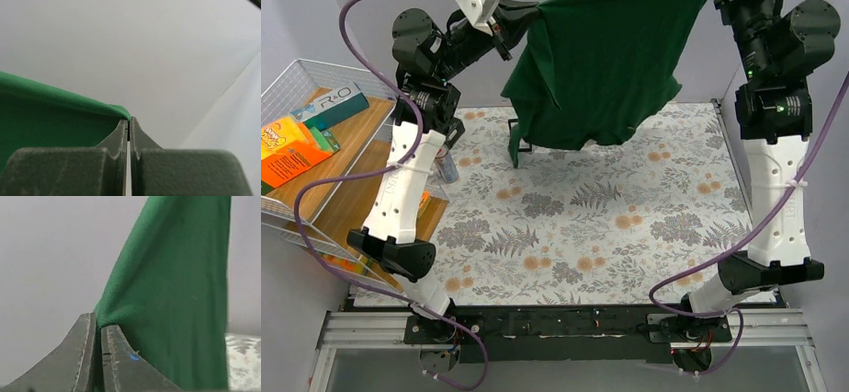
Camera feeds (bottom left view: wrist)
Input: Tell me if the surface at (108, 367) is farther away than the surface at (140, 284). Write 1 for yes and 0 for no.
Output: 0
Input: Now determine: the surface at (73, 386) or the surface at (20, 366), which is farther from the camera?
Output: Between the surface at (20, 366) and the surface at (73, 386), the one that lies farther from the camera is the surface at (20, 366).
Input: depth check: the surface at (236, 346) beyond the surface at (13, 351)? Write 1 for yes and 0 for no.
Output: 1
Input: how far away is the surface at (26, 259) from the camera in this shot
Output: The surface at (26, 259) has a depth from the camera of 61.4 cm.
